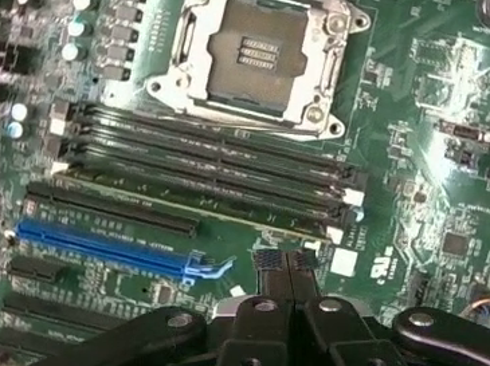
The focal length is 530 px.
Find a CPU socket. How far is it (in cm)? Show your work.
Pixel: (259, 42)
Endpoints: (176, 36), (338, 72)
Size in the image = √((338 − 176)² + (72 − 36)²) = 166 px
Actual size ≈ 8.4 cm
Depth = focal length × actual size / size in the image = 530 × 8.4 / 166 = 26.8 cm
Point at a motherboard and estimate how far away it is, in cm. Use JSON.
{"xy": [218, 75], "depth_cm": 27.0}
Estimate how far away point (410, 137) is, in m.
0.271
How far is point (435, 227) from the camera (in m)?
0.273
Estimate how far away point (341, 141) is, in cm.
27.3
